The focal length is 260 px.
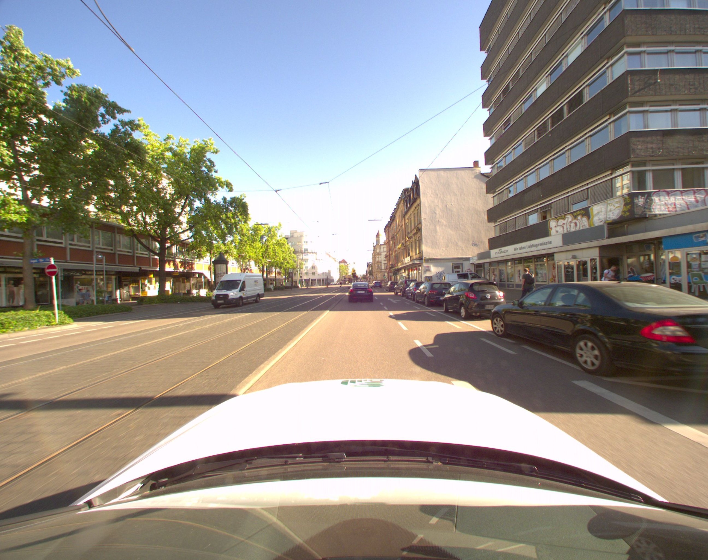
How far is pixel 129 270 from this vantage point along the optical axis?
28.3 m

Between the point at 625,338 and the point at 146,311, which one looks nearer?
the point at 625,338

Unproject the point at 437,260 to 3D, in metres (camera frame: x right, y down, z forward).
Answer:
(10.24, -2.35, 34.57)

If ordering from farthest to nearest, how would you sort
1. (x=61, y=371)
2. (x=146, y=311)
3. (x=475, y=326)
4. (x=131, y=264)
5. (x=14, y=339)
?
(x=131, y=264) → (x=146, y=311) → (x=14, y=339) → (x=475, y=326) → (x=61, y=371)

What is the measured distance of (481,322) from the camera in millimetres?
9767

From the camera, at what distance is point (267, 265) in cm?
6027

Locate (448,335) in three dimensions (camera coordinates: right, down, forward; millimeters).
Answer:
(2631, 1646, 7796)

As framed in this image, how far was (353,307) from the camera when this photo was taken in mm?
15539

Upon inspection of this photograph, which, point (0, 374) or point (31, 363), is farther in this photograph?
point (31, 363)

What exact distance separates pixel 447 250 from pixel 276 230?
124 ft

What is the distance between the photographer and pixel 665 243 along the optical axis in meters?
11.2

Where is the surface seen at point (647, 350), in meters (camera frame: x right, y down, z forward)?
(3.74, 0.91, 3.43)

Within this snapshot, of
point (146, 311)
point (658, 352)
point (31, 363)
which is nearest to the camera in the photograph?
point (658, 352)

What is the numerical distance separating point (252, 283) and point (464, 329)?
18.9 m

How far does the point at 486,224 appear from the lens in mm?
34545

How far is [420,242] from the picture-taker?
3698cm

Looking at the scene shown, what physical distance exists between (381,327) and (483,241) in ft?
99.6

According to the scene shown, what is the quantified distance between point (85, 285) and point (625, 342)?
126 feet

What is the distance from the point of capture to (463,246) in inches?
1360

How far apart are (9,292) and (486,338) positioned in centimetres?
3181

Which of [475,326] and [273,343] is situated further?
[475,326]

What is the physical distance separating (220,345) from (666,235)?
17.3 m

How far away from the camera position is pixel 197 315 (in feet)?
50.2
